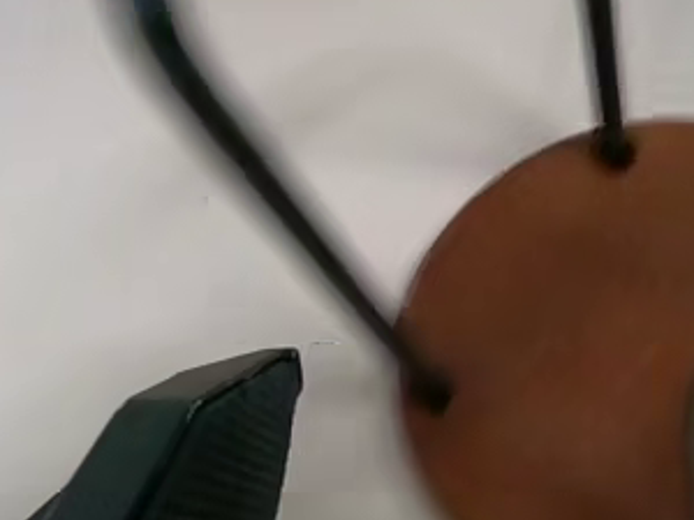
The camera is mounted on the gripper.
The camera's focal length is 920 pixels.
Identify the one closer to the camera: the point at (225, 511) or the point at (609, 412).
point at (225, 511)

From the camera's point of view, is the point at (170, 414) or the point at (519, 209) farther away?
point at (519, 209)

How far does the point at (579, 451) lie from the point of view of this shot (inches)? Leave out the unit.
7

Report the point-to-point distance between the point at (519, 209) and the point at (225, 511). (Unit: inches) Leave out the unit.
5

